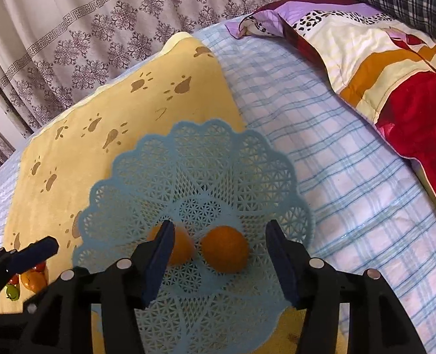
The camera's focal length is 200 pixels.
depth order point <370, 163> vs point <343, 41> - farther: point <343, 41>
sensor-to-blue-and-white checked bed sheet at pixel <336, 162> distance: 0.182 metres
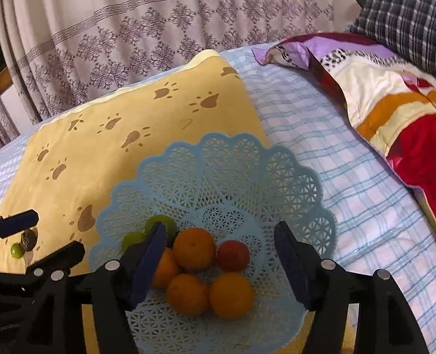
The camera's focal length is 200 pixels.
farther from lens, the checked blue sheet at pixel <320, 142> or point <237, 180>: the checked blue sheet at pixel <320, 142>
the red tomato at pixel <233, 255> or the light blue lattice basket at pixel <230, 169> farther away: the light blue lattice basket
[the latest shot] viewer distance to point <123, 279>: 0.071 metres
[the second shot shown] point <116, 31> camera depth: 0.576 metres
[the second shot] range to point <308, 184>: 0.155 metres
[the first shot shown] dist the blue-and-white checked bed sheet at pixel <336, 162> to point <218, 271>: 0.155 metres
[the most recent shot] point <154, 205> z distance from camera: 0.223 metres
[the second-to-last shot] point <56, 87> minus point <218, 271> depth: 0.443 metres
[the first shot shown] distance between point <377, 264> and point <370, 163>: 0.102 metres
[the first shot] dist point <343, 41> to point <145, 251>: 0.322 metres
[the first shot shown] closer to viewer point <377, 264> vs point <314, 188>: point <377, 264>
